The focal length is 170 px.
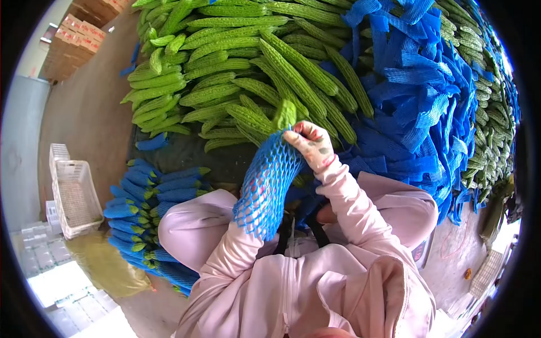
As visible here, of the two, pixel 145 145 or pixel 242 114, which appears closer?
pixel 242 114

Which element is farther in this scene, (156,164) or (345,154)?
(156,164)

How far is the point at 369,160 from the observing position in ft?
1.527

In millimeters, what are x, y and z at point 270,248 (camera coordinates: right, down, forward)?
(21, 234, 435)

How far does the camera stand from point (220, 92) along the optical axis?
562 millimetres

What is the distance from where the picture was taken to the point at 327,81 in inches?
16.73

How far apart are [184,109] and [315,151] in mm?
681

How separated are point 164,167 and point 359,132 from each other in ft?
2.957

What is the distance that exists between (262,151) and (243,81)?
311 millimetres

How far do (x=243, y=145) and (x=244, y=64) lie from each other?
0.328 metres

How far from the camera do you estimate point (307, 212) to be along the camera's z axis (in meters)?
0.614

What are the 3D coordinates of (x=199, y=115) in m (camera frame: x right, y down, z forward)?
(-0.241, -0.179, 0.601)

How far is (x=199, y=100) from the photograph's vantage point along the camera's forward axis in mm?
581

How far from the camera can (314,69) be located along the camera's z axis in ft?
1.418

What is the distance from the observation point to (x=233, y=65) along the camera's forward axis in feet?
1.676

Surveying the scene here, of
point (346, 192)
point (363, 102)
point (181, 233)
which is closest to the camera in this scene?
point (346, 192)

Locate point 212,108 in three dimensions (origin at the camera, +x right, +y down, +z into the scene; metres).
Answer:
(-0.183, -0.199, 0.586)

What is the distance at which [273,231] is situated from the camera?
0.313 m

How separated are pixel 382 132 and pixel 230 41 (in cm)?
56.3

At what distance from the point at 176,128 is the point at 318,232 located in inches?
29.17

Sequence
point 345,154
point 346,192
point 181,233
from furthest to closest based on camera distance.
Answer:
point 345,154 > point 181,233 > point 346,192

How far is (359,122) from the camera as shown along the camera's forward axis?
0.509m

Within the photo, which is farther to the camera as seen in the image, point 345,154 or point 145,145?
point 145,145
